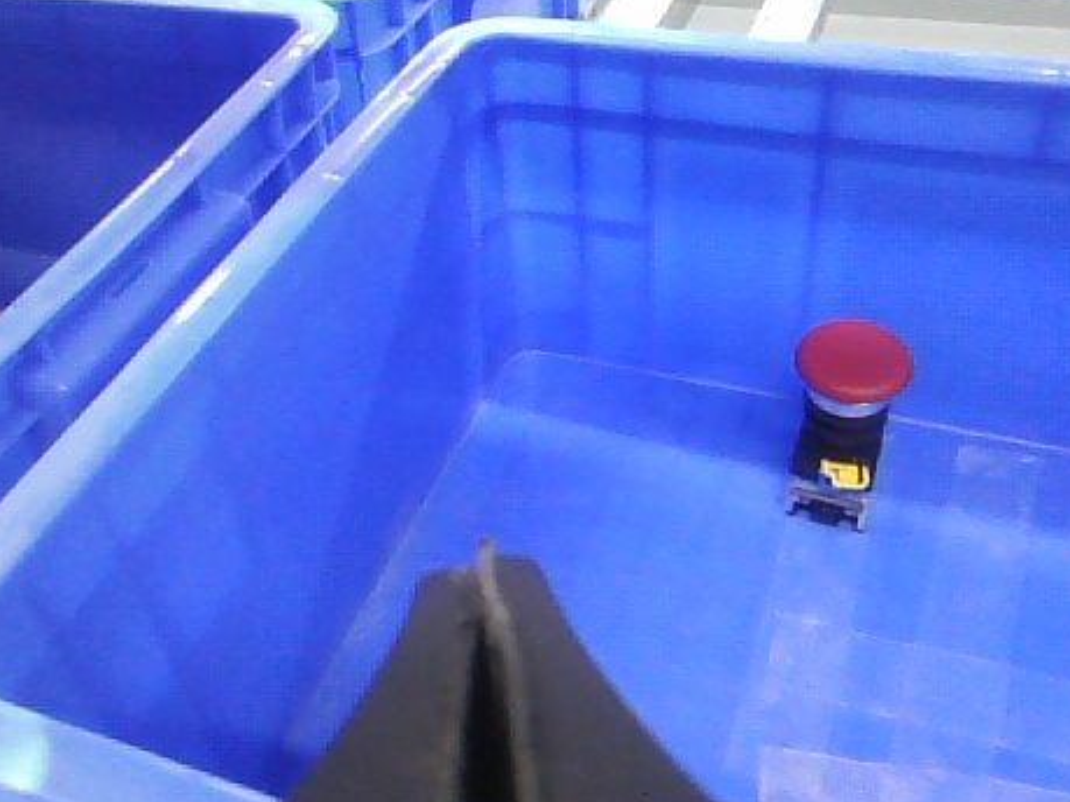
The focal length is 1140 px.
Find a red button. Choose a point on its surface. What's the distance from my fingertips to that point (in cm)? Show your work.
Where the fingertips would meet: at (482, 649), depth ≈ 11.7 cm
Red button: at (852, 362), depth ≈ 36.8 cm
Ahead = object depth − fingertip depth = 36.8 − 11.7 = 25.1 cm
Right of the fingertips ≈ 12.0 cm
Down from the fingertips ≈ -2.4 cm
Distance = √(ahead² + right² + down²) = √(25.1² + 12.0² + (-2.4)²) = 27.9 cm
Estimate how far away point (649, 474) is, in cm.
43.0
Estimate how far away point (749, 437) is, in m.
0.436
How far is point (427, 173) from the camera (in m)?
0.385
